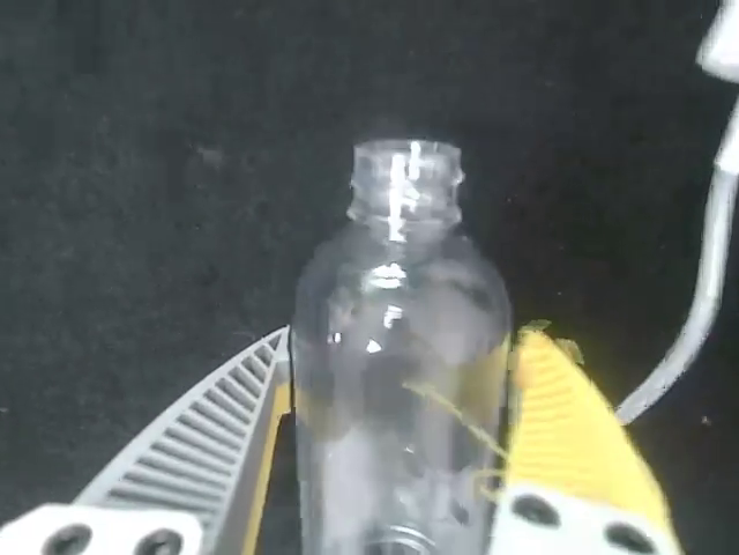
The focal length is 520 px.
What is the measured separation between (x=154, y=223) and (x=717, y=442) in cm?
15.3

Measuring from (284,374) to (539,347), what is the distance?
5.8cm

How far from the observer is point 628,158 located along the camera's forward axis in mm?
113

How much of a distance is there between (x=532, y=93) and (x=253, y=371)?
0.272ft

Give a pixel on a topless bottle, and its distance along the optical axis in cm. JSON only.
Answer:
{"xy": [398, 394], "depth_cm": 10.6}

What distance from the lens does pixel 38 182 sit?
12.2cm

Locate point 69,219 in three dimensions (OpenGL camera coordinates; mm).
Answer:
(-68, 12, -125)

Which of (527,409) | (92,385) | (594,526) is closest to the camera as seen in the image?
(594,526)

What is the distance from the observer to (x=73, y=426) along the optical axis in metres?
0.15

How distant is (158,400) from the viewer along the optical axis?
0.14 m

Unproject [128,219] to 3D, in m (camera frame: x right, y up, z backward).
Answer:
(-0.054, 0.012, -0.124)

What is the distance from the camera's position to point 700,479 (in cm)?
14.1

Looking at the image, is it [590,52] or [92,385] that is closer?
[590,52]

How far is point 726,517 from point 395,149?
0.455ft

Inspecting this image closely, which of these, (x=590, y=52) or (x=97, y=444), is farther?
(x=97, y=444)

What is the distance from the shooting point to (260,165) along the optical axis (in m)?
0.12

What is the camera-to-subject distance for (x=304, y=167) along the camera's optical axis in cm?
11.7

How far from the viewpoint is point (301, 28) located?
0.352 feet
